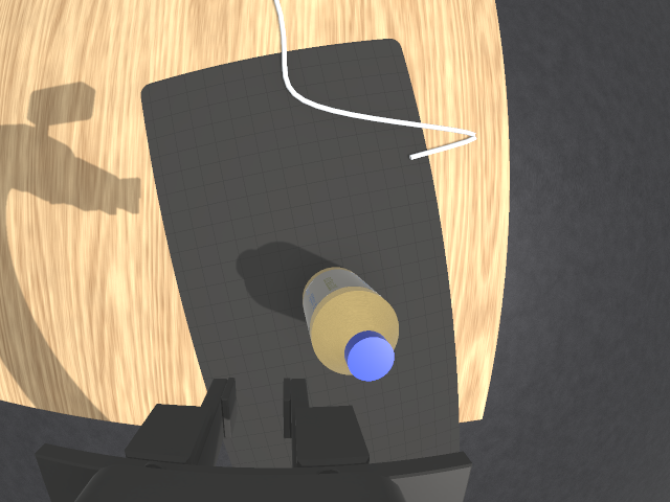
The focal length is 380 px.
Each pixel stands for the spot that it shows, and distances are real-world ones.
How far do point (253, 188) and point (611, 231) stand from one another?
5.192ft

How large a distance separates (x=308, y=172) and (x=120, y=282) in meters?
0.229

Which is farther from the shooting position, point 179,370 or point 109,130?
point 179,370

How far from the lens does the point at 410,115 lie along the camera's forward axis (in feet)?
1.265

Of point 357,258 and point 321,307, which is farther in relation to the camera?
point 357,258

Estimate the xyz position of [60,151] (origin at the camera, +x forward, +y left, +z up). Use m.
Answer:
(0.334, 0.298, 0.111)

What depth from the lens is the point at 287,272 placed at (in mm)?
385

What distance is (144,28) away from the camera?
0.334 meters

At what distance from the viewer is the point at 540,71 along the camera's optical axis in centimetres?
121.8

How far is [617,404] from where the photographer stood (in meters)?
1.466

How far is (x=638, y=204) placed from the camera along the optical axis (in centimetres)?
135.2

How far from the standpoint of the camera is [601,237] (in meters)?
1.330

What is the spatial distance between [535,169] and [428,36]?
107.1 centimetres

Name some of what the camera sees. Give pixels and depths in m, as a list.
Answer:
- bottle (350, 324): 0.255 m

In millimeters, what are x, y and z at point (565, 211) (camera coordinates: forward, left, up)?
(1288, -885, 147)

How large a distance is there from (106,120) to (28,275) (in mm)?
202

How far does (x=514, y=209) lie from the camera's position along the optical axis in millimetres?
1252
